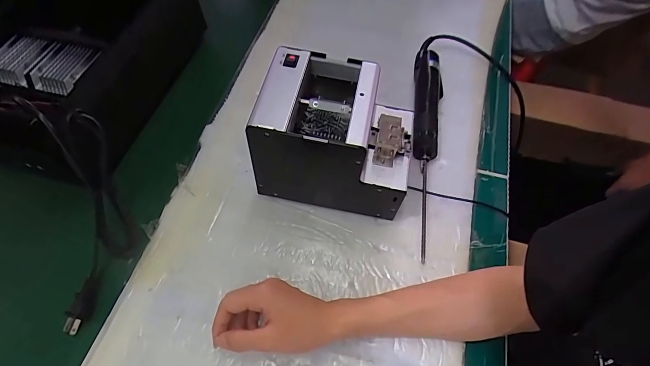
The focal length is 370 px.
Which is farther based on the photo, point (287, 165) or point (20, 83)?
point (20, 83)

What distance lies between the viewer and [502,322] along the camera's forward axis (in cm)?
36.9

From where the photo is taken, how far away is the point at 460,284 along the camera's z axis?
38.3cm

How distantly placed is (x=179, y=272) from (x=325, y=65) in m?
0.296

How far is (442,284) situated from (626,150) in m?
0.928

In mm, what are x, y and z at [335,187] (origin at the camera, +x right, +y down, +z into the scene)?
(12, 5, 426)

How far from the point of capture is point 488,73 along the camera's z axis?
2.044 feet

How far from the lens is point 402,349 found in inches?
15.70

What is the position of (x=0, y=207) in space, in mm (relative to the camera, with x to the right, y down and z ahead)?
(-504, 38, 569)

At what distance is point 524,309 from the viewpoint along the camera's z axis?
367 millimetres

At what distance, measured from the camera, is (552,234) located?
0.369 meters

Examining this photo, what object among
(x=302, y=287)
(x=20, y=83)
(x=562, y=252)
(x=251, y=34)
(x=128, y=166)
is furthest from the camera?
(x=251, y=34)

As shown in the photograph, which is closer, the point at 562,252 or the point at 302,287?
the point at 562,252

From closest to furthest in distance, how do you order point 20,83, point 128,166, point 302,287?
point 302,287 → point 20,83 → point 128,166

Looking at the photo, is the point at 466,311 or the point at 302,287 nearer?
the point at 466,311

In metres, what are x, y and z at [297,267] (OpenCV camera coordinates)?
(-0.033, 0.101, 0.440)

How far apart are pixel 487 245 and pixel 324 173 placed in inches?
9.23

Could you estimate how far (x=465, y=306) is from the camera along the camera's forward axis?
371mm

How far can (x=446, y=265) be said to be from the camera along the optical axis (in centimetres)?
44.6

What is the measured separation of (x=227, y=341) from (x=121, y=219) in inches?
8.20

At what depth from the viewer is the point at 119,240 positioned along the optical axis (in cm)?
44.3

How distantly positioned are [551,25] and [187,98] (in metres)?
0.990

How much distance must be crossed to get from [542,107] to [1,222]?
1300mm
